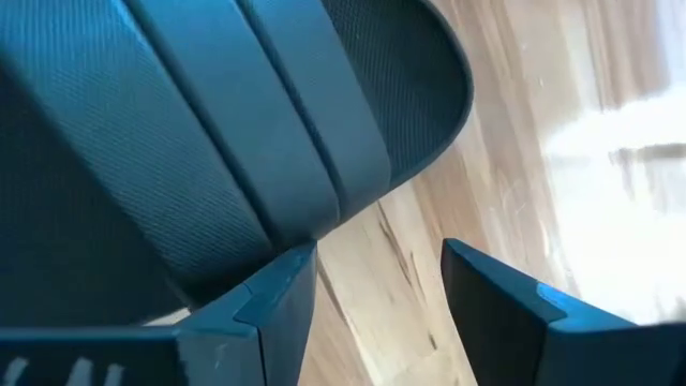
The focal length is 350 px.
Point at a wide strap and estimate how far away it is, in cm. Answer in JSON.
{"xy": [214, 118], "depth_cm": 9.2}
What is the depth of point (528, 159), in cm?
19.3
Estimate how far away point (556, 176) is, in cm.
20.0
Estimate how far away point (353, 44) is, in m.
0.13
